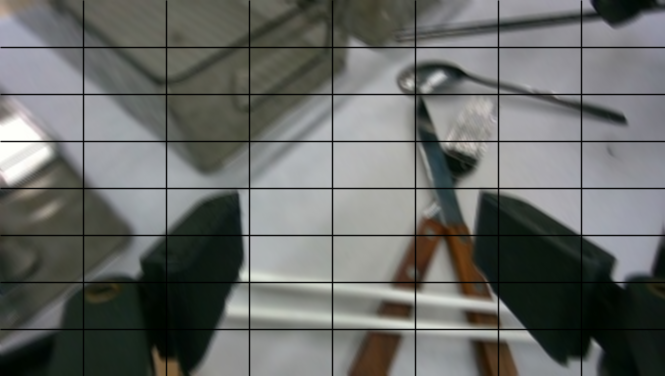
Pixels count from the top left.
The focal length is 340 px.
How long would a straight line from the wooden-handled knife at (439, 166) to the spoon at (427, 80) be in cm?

Approx. 8.7 cm.

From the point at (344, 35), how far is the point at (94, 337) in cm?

Approx. 24.0 cm.

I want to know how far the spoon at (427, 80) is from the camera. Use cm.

Approx. 27.2 cm.

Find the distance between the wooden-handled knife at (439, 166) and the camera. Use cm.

Approx. 22.3 cm.

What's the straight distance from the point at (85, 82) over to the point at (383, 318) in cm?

Approx. 27.2 cm.

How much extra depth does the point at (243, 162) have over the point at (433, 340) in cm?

Approx. 5.2 cm.

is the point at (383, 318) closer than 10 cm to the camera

No.

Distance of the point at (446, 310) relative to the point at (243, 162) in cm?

Approx. 15.2 cm.

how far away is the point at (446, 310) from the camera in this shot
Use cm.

Approx. 18.1 cm.

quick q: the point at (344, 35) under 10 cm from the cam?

No.

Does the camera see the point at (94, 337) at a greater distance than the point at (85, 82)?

No.

